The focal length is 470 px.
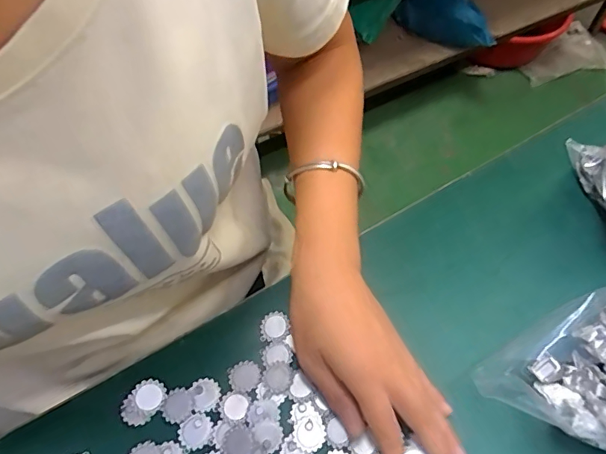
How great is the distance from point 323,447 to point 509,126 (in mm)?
1291

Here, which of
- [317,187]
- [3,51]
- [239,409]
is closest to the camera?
[3,51]

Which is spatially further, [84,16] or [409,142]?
[409,142]

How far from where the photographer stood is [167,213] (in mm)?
223

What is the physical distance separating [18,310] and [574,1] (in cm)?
174.5

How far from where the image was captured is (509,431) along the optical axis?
315 mm

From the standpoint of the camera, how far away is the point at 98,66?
18.8cm

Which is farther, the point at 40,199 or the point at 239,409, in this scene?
the point at 239,409

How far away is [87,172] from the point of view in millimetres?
199

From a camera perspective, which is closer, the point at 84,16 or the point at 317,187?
the point at 84,16

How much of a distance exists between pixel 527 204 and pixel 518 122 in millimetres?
1090

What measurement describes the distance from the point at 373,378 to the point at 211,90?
189 mm

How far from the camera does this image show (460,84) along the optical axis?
1.501m

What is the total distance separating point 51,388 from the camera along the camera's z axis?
1.082ft

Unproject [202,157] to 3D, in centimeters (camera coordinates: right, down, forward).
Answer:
(-4.7, -3.3, 22.6)

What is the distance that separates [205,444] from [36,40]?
247 millimetres

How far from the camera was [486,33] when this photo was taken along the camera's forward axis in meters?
1.170

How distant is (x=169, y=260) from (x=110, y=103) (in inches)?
3.35

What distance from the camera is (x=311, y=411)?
31.8 cm

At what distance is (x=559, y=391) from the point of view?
30.3 cm

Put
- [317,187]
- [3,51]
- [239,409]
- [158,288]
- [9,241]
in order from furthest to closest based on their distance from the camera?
[317,187]
[239,409]
[158,288]
[9,241]
[3,51]

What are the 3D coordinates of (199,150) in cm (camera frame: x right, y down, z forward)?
(-4.8, -3.6, 22.4)

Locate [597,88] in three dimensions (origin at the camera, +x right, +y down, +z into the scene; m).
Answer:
(0.959, -0.451, 1.446)
